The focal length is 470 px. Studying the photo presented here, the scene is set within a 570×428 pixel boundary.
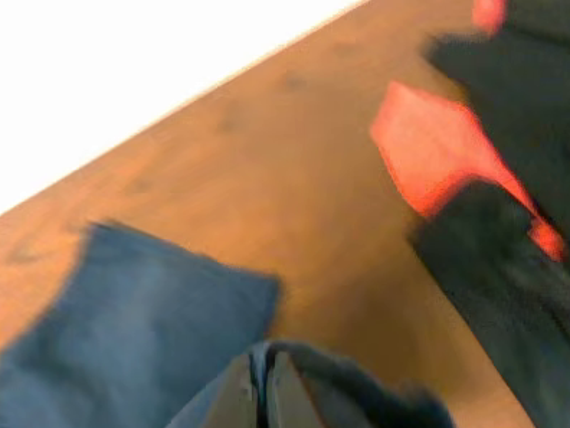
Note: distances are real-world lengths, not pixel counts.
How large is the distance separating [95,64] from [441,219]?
16.72 inches

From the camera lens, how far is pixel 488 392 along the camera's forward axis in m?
0.345

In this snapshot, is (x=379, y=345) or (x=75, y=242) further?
(x=75, y=242)

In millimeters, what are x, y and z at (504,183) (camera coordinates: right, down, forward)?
(178, -24, 389)

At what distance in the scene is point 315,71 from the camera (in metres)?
0.563

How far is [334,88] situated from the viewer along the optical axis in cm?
53.9

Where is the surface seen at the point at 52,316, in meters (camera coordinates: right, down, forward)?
(-0.271, 0.119, 0.526)

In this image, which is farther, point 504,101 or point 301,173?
point 301,173

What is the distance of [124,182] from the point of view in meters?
0.590

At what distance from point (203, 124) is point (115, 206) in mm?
151

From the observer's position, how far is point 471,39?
0.490m

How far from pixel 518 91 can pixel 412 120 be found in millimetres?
96

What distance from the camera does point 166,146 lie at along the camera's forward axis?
0.593 m

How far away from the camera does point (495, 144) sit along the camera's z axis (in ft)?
1.344

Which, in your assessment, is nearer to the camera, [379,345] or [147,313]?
[379,345]

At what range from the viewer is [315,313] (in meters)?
0.420

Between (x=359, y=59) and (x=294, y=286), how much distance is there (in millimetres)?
279

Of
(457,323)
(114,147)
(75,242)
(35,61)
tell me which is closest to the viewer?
(457,323)

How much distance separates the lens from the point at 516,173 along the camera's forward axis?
383 mm

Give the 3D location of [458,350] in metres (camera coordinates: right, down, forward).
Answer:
(0.133, 0.105, 0.365)

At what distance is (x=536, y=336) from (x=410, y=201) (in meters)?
0.154

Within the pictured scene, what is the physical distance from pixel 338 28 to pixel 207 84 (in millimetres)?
181

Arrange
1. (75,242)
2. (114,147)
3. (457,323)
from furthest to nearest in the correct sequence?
(114,147), (75,242), (457,323)
